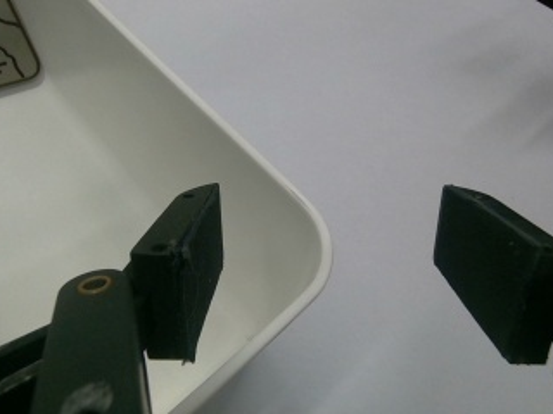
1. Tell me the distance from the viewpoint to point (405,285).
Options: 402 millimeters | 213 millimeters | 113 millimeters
213 millimeters
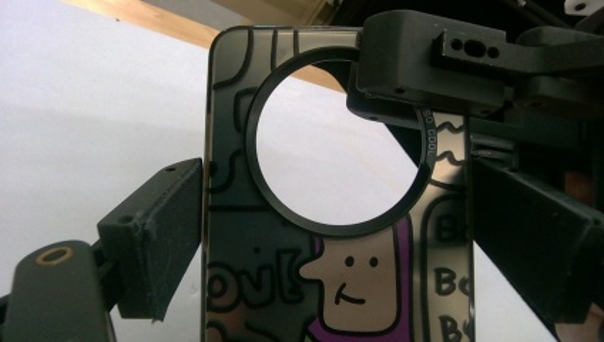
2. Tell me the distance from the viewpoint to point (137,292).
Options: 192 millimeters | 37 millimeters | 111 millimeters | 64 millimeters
64 millimeters
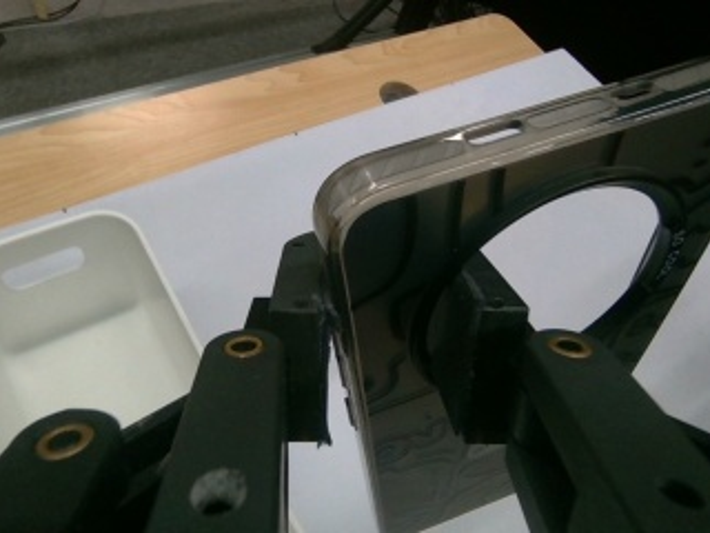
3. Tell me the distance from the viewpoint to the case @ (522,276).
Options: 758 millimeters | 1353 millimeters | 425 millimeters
425 millimeters
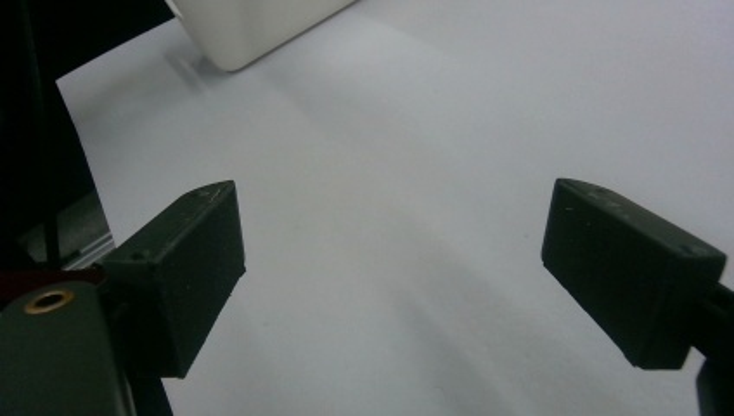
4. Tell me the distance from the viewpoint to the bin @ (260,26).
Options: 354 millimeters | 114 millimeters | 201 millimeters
354 millimeters
